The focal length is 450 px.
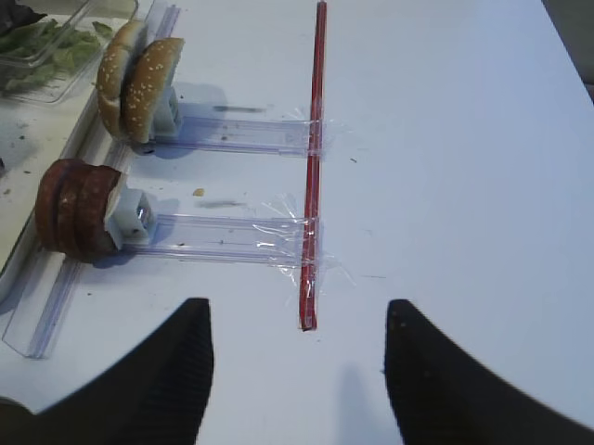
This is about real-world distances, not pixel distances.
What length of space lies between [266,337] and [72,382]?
0.115 m

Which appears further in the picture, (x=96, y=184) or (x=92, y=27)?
(x=92, y=27)

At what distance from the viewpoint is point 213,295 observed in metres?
0.302

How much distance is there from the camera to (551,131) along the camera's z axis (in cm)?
40.7

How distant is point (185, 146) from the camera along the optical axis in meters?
0.380

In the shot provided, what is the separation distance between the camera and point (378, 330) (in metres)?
0.292

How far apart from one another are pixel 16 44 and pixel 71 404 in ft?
1.444

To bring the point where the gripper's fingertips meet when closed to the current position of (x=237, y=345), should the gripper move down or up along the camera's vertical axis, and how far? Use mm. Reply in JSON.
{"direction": "down", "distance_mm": 52}

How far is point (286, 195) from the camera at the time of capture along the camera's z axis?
352 millimetres

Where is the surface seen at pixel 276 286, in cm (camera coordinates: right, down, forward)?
(-1.6, 5.3, 30.7)

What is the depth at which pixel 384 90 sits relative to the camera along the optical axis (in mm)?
432

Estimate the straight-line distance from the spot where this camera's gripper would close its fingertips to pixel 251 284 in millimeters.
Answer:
192

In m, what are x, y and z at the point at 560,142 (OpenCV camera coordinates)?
(0.228, -0.058, 0.400)

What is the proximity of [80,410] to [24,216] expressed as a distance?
29.5 centimetres

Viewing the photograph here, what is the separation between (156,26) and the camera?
18.66 inches

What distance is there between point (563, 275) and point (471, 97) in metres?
0.190

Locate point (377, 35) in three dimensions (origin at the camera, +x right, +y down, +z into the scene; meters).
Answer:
(0.082, -0.184, 0.483)

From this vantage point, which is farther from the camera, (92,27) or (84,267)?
(92,27)

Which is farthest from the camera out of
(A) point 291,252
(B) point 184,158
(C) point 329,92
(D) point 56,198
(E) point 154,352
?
(C) point 329,92

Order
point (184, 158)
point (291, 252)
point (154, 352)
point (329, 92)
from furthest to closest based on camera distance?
point (329, 92) → point (184, 158) → point (291, 252) → point (154, 352)

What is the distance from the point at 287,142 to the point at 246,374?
194mm

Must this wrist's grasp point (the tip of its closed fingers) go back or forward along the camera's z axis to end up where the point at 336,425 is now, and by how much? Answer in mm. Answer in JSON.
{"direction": "forward", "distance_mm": 138}

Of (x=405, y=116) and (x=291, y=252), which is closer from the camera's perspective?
(x=291, y=252)

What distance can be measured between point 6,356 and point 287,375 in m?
0.170

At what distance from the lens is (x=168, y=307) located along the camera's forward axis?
296 mm

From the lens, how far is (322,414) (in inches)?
10.27

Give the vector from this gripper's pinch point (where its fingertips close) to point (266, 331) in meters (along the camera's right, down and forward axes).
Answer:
(-0.021, 0.045, 0.168)
